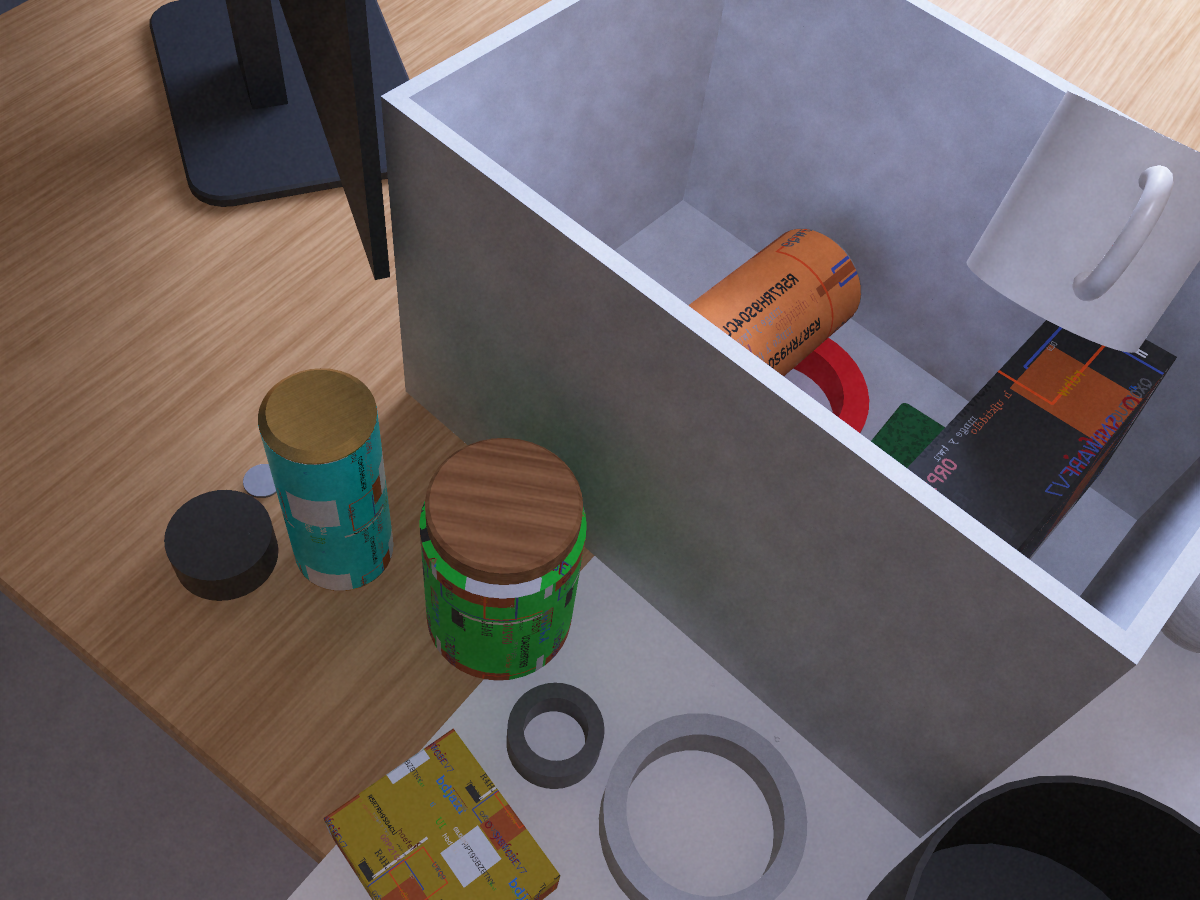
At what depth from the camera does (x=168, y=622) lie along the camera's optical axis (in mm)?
584

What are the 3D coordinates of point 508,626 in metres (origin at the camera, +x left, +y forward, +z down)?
(0.043, 0.522, 0.082)

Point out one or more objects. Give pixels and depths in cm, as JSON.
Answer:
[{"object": "coin", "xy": [259, 481], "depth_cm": 63.3}, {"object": "cylinder", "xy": [221, 545], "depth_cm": 58.5}]

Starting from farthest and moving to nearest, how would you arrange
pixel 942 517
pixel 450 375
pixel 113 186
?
pixel 113 186 > pixel 450 375 > pixel 942 517

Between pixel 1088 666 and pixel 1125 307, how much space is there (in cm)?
17.8

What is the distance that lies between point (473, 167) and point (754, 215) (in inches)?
12.37

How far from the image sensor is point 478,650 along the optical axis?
1.796 ft

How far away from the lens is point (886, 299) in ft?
2.33

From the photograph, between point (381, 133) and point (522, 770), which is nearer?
point (522, 770)

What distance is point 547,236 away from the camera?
47.0 cm

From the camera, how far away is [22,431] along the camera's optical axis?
639 millimetres

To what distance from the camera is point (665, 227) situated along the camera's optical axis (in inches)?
30.43

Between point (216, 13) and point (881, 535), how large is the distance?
678 millimetres

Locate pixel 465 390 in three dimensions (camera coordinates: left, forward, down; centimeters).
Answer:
(7.4, 61.8, -3.3)

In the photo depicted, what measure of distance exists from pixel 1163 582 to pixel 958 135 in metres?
0.30

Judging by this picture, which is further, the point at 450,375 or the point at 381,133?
the point at 381,133

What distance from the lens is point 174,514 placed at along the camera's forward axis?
1.943 feet

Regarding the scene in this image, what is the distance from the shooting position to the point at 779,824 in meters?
0.54
